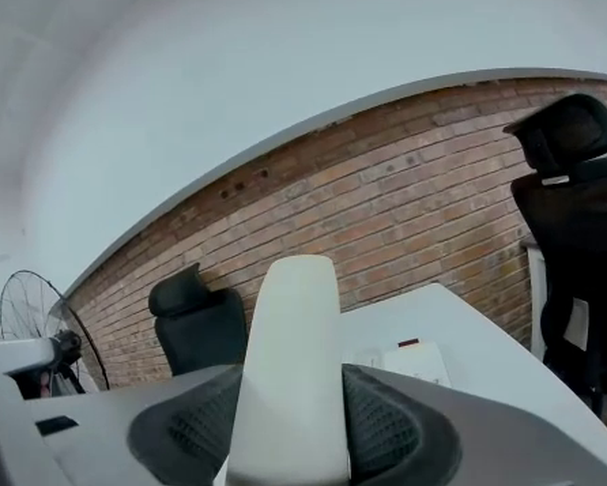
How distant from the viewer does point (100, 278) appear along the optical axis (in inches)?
41.61

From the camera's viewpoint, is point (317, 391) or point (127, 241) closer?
point (317, 391)

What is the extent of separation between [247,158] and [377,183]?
495 mm

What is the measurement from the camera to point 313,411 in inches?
3.09

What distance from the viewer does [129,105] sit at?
0.762 meters

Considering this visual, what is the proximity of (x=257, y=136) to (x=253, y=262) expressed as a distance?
484 millimetres

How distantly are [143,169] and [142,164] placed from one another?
31mm

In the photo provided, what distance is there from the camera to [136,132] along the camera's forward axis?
76.1 cm

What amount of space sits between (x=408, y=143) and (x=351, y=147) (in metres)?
0.222

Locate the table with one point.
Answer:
[482,341]

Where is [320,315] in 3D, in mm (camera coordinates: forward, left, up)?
(113, -10, -41)

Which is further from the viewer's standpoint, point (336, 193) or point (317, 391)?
point (336, 193)

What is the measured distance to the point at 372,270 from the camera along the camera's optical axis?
2.528 ft

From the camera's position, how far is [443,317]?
0.473 metres

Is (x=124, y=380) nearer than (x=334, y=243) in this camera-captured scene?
No

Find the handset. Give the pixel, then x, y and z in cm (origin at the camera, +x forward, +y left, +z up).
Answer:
(291, 390), at (8.6, 0.5, -7.2)

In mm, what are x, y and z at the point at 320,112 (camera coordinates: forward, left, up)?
(635, -59, 433)

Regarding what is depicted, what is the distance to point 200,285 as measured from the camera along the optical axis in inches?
28.60

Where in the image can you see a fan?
(40, 313)

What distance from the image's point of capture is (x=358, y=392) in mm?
82
